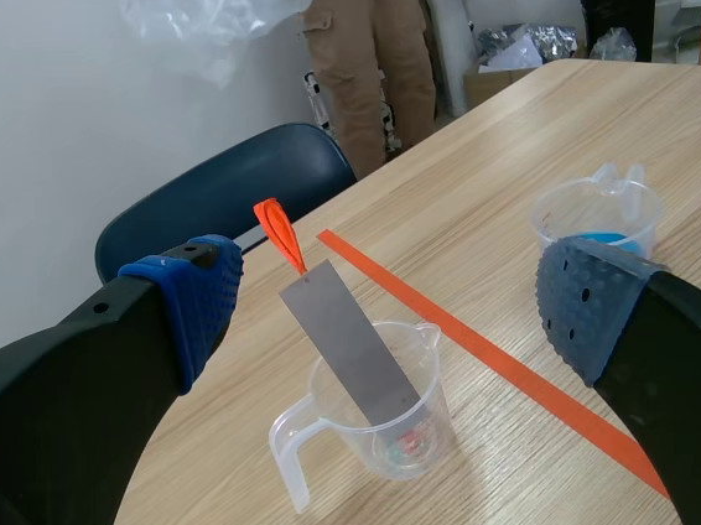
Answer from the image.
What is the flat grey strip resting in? The flat grey strip is resting in a clear plastic measuring cup with a handle.
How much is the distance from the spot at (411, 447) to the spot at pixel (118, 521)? 269 mm
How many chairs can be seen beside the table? One chair can be seen beside the table.
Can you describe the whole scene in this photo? Two dark gripper fingers with blue textured tips reach over a light wood-grain table with an orange stripe across it. Clear plastic cups stand on the table, one of them holding a flat grey strip with an orange loop. Behind the table are a dark blue chair, the legs of a person in brown trousers, and some packaging.
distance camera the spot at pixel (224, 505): 381 mm
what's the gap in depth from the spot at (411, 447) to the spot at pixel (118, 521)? 87 mm
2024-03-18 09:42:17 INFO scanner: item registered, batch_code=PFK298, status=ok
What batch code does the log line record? PFK298
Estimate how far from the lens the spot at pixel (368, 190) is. 694 mm
